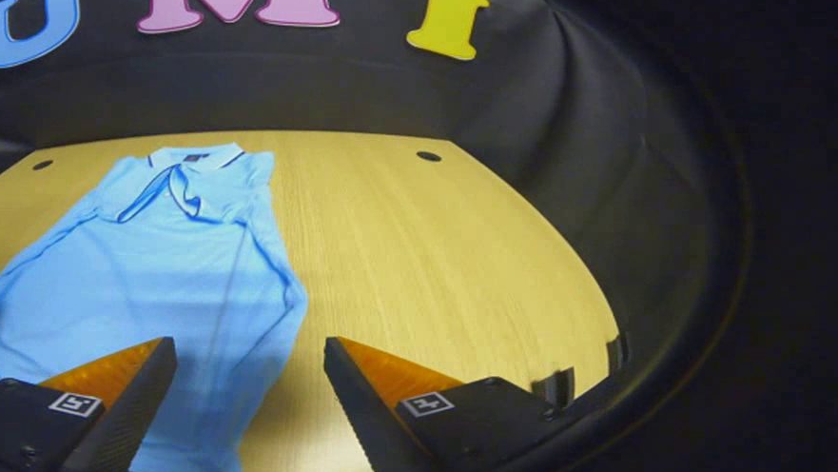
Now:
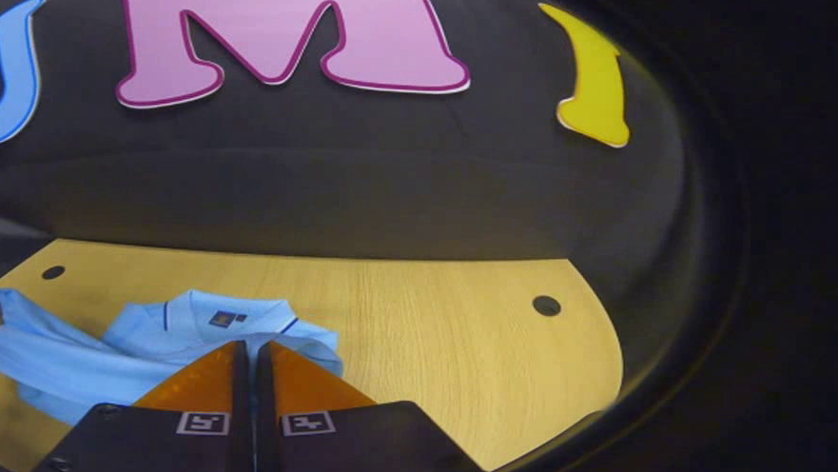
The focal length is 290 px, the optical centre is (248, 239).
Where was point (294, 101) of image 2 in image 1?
[239, 30]
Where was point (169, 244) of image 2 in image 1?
[142, 130]
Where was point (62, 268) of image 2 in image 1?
[50, 161]
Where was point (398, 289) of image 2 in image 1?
[310, 143]
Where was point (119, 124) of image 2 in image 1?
[129, 42]
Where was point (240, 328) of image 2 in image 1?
[205, 161]
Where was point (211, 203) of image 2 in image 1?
[180, 91]
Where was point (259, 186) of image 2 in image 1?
[213, 77]
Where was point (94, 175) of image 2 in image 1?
[96, 80]
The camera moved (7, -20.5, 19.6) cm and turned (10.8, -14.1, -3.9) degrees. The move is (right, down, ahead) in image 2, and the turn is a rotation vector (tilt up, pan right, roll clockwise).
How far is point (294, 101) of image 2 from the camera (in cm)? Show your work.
In image 1: (239, 30)
Lens distortion: too large to triangulate
Estimated depth ≈ 27.0 cm
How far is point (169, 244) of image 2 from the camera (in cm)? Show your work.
In image 1: (142, 130)
Lens distortion: too large to triangulate
Estimated depth ≈ 53.9 cm
